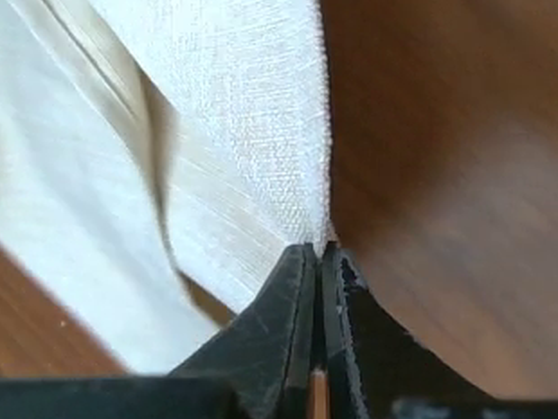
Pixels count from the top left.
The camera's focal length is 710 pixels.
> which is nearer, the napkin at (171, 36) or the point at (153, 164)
napkin at (171, 36)
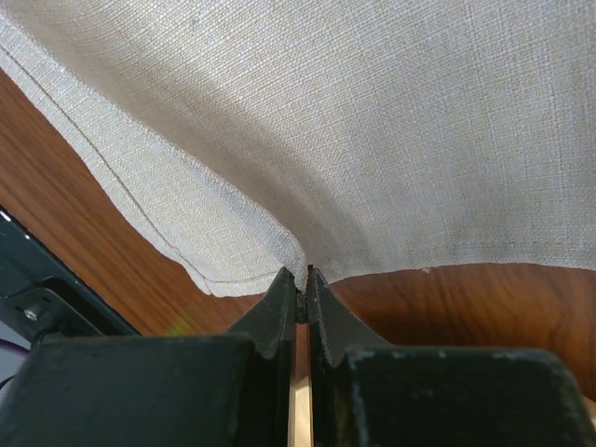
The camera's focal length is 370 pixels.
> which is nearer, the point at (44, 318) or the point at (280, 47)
point at (280, 47)
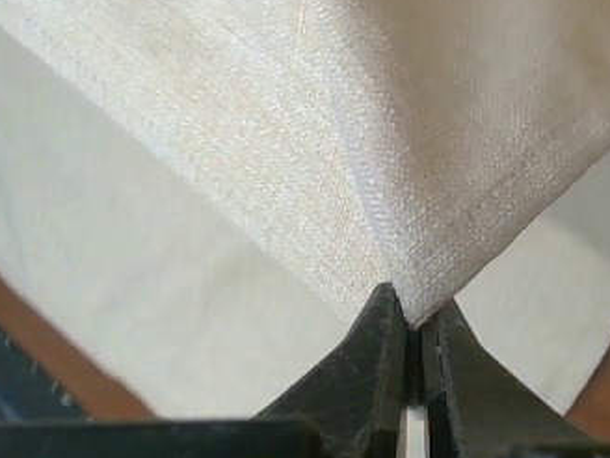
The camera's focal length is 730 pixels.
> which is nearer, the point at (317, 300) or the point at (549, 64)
point at (549, 64)
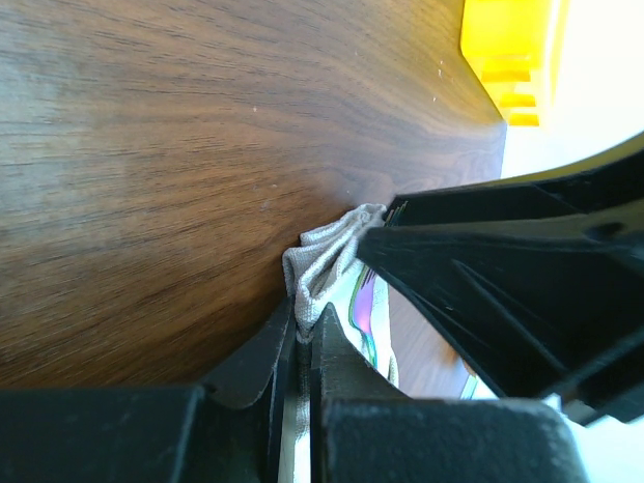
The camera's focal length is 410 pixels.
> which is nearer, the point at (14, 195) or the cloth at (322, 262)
point at (14, 195)
